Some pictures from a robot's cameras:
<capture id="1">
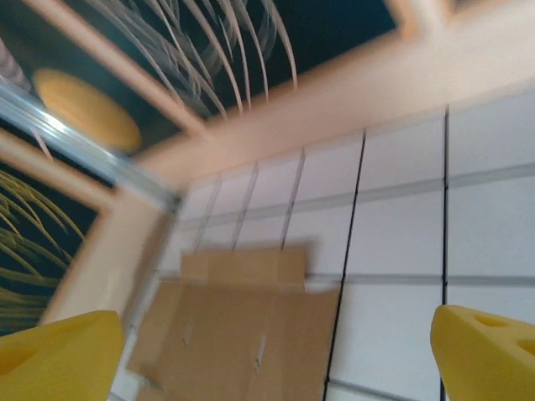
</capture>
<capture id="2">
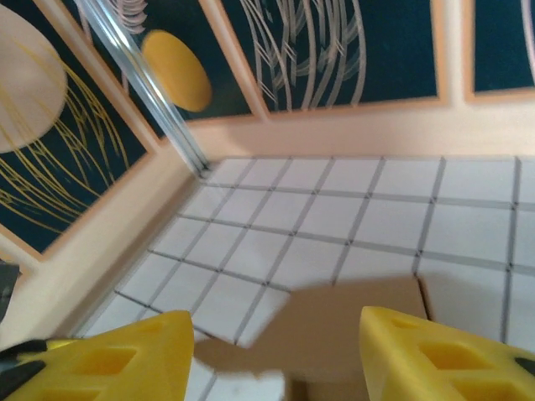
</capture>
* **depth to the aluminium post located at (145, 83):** 743 mm
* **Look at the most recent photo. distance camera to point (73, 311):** 674 mm
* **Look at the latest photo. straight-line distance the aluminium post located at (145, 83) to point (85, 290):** 469 mm
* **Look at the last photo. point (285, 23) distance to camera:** 511 mm
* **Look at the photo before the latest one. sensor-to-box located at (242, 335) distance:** 401 mm
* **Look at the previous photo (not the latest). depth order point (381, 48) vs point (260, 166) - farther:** point (260, 166)
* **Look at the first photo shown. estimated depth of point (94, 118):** 584 mm
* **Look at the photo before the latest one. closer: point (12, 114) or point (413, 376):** point (413, 376)
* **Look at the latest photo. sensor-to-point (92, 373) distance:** 65 mm
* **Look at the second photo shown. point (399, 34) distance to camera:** 447 mm
